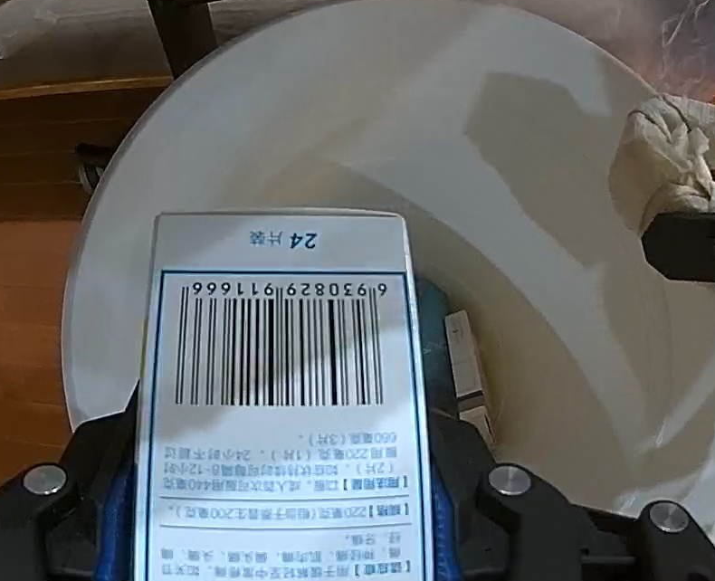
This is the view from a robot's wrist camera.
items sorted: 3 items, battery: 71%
What's the depth of the white medicine box seen at column 283, row 431 in this frame? I need it in mm. Just the number. 77
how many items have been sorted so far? 3 items
How distant is the spot at column 138, row 183 from the white medicine box seen at column 283, row 431? I need it in mm. Just the number. 107
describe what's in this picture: A gripper holds a white box with a barcode and Chinese text over a round white bin with a few items in it, while another dark gripper tip at the right is next to something crumpled and off-white, with a wooden floor on the left.
Could you estimate how far the white trash bin seen at column 685, row 451 is from the camera? I need it in mm. Just the number. 201
From where this photo was taken, how far away is the spot at column 447, row 348? I need it in mm. Just the number. 356
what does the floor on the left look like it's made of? It looks like wood or a wood-look material.
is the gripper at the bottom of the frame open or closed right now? It's closed around a box, with the jaws held apart by the box's width.
